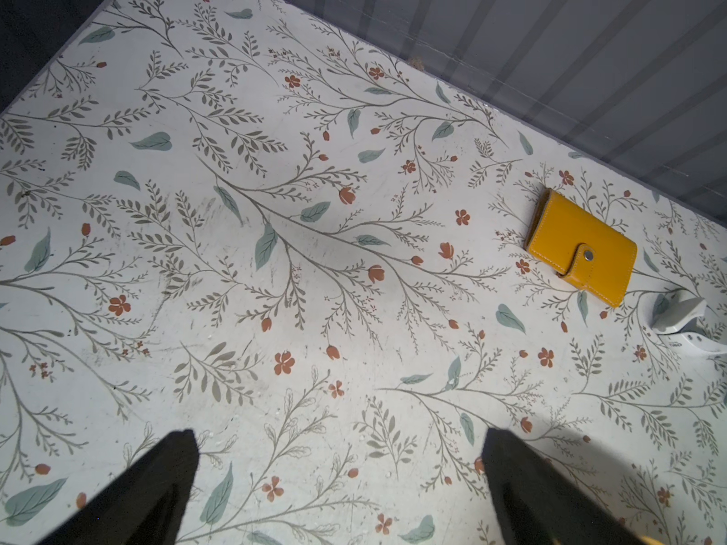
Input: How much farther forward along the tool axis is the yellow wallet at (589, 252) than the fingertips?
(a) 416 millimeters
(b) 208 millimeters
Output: b
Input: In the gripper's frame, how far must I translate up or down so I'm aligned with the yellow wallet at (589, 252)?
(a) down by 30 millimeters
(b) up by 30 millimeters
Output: a
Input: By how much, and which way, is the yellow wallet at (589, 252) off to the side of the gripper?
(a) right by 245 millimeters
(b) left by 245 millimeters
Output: a
